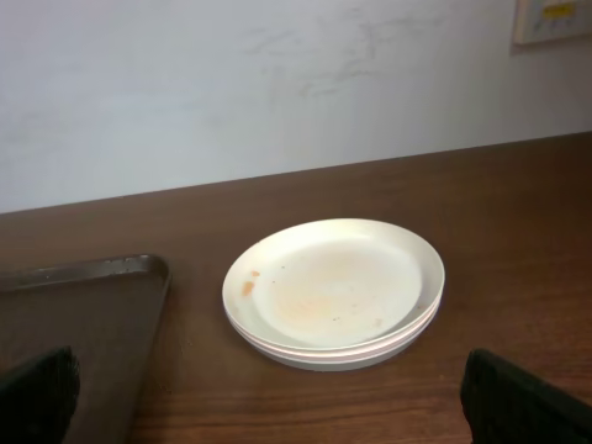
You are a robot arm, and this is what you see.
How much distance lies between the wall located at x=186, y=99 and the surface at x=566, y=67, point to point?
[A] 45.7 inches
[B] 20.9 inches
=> B
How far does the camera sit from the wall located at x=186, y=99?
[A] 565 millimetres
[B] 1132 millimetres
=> A
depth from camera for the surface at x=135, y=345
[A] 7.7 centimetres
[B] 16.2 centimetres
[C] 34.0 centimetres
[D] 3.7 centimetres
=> C
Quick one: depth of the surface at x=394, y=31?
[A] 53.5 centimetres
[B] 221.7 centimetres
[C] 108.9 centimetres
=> A
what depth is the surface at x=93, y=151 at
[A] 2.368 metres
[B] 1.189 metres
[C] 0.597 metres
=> C
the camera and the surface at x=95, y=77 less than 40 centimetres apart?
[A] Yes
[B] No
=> B
